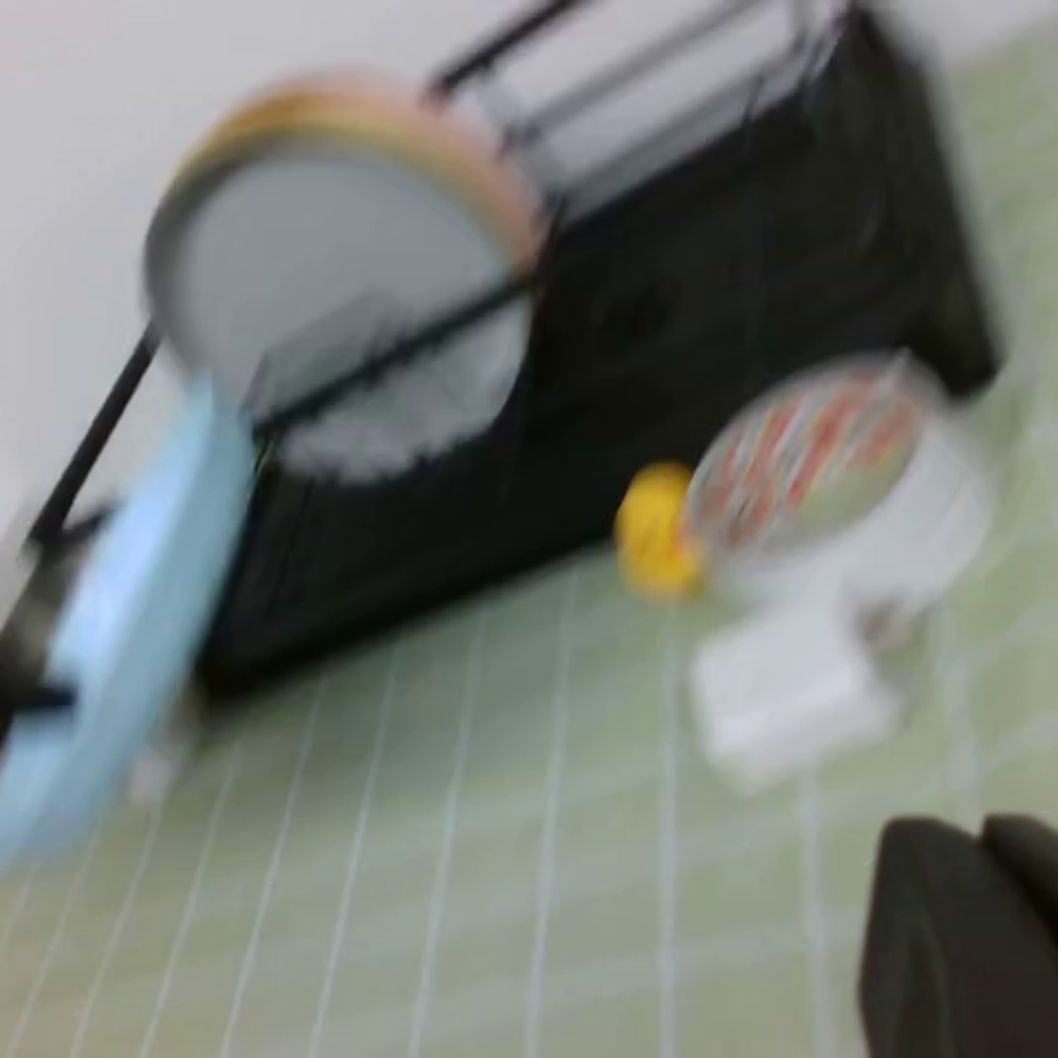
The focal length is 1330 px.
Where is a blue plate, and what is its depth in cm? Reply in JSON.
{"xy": [139, 611], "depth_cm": 49.8}
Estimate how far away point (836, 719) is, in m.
0.40
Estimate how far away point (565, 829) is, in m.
0.45
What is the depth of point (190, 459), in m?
0.53
